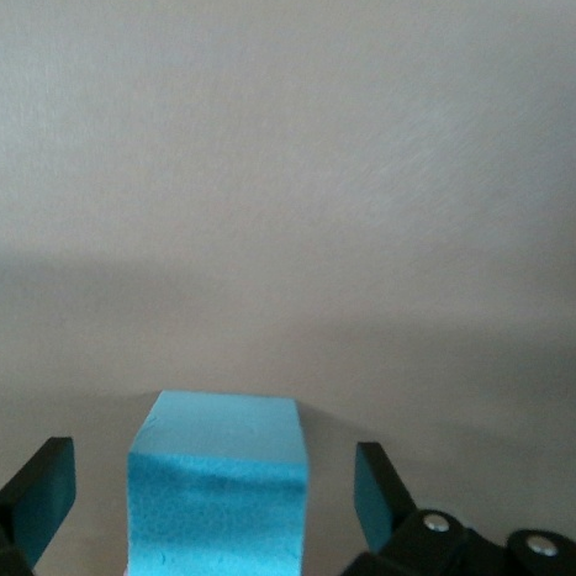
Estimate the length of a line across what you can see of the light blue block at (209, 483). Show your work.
Real size ≈ 5.6 cm
Opposite edges: (128, 483), (306, 483)
Apparent size = 306 - 128 = 178 px
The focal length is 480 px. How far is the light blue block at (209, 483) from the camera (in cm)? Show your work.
Distance = focal length · real size / apparent size = 480 · 5.6 / 178 = 15.1 cm
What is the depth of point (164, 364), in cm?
20.9
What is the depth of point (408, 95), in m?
0.19
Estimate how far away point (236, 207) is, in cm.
20.0
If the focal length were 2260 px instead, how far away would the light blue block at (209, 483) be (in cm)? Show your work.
Distance = focal length · real size / apparent size = 2260 · 5.6 / 178 = 71.1 cm
